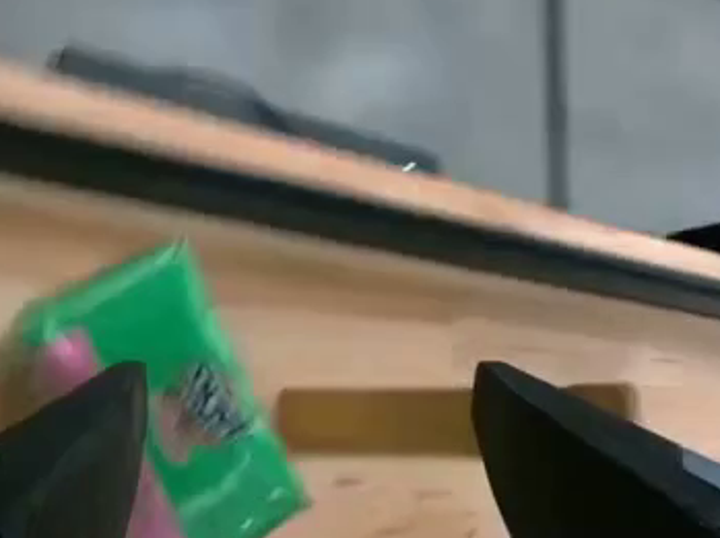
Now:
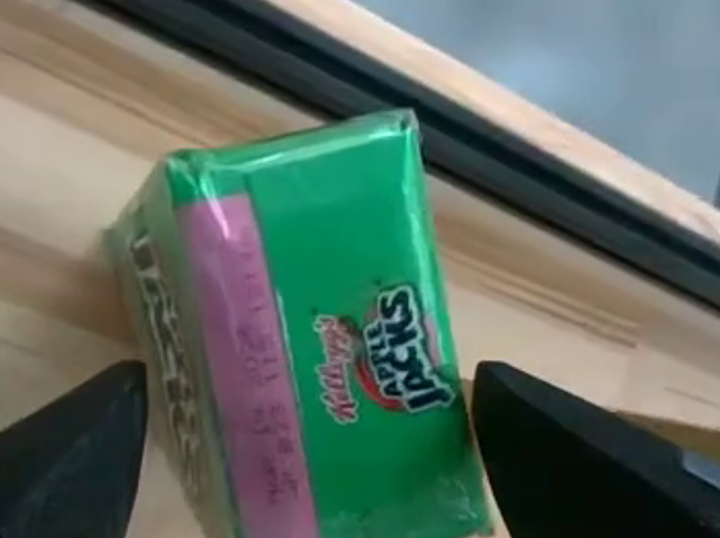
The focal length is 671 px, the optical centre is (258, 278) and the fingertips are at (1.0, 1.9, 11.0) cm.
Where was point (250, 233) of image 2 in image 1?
[89, 353]
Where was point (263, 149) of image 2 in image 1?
[83, 292]
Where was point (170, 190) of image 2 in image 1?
[27, 340]
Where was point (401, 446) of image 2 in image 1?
[224, 468]
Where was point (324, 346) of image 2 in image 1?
[159, 414]
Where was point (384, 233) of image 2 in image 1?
[179, 334]
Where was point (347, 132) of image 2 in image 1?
[139, 266]
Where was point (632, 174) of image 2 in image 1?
[418, 187]
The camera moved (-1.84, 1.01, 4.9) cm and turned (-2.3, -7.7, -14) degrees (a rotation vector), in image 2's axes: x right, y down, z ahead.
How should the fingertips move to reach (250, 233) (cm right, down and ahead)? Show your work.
Same point in image 1: (89, 353)
Lens distortion: small
Without the rotation = (89, 353) rotated by (2.3, 7.7, 14) degrees = (172, 293)
Disparity in x = 172 - 250 = -78 px
Pixels from centre = 172 - 258 = -86 px
Depth = (focal length × move right - pixels from centre × move ahead) / disparity = (671 × (-1.84) - (-86) × 4.9) / (-78) = (-1234.64 - (-421.4)) / (-78) = -813.24 / (-78) = 10.4 cm
Right of the camera = (x - centre x) × depth / focal length = (250 - 258) × 10.4 / 671 = -0.1 cm
Down from the camera = (y - centre y) × depth / focal length = (233 - 278) × 10.4 / 671 = -0.7 cm
From the fingertips = (right, down, depth) - fingertips = (-0.1, -0.7, 10.4) - (1.0, 1.9, 11.0) = (-1.1, -2.6, -0.6) cm
Would closing now pinch that exact spot? no
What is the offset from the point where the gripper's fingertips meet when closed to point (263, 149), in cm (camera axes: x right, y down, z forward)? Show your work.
Same point in image 1: (83, 292)
Lens distortion: small
Without the rotation = (83, 292) rotated by (2.3, 7.7, 14) degrees = (181, 234)
Disparity in y = 234 - 149 = 85 px
Pixels from centre = 234 - 278 = -44 px
Depth = (focal length × move down - pixels from centre × move ahead) / disparity = (671 × 1.01 - (-44) × 4.9) / 85 = (677.71 - (-215.6)) / 85 = 893.31 / 85 = 10.5 cm
Right of the camera = (x - centre x) × depth / focal length = (263 - 258) × 10.5 / 671 = 0.1 cm
Down from the camera = (y - centre y) × depth / focal length = (149 - 278) × 10.5 / 671 = -2.0 cm
From the fingertips = (right, down, depth) - fingertips = (0.1, -2.0, 10.5) - (1.0, 1.9, 11.0) = (-0.9, -3.9, -0.5) cm
Would closing now pinch that exact spot? no
